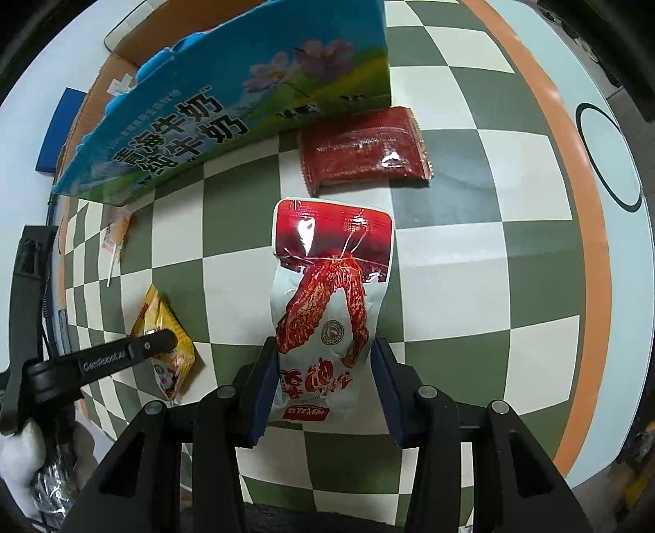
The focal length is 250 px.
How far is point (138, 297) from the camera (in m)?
0.229
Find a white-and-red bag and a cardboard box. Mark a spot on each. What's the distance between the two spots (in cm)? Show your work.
White-and-red bag: at (333, 250), depth ≈ 11.2 cm
Cardboard box: at (235, 84), depth ≈ 10.8 cm
Gap in the image plane ≈ 11.6 cm
Depth gap = 11.2 − 10.8 = 0.4 cm
Distance = √(gap in the image plane² + depth gap²) = √(11.6² + 0.4²) = 11.6 cm
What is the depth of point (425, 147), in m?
0.155
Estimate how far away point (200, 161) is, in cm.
19.3
